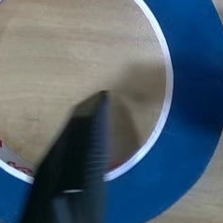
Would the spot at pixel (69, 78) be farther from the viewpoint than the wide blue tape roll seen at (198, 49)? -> Yes.
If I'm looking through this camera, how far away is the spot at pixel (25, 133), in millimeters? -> About 167 millimeters.
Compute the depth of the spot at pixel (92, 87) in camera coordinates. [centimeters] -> About 15.7 centimeters.
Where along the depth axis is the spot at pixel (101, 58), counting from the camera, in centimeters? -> About 15.4 centimeters.
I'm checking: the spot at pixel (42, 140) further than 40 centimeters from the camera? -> No.
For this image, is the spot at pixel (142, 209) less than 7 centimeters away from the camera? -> No.
